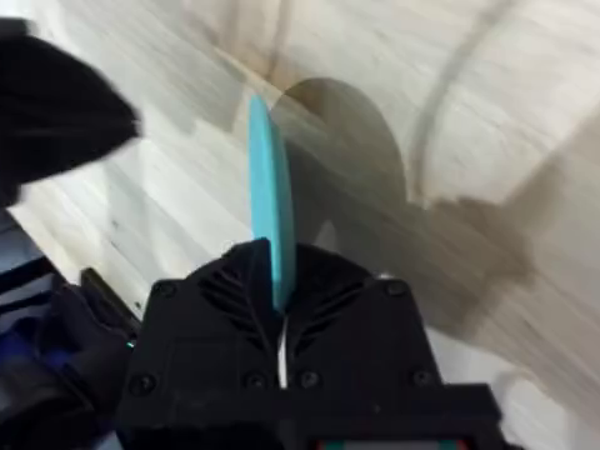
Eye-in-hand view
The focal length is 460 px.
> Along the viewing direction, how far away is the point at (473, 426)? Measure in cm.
10.6 centimeters
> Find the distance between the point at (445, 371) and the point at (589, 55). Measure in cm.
15.3 centimeters
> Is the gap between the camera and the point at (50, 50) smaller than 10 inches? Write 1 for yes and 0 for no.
1
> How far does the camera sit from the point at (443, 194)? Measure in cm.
19.7 centimeters
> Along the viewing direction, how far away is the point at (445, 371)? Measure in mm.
231 millimeters
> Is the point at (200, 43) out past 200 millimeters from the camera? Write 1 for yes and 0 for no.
1
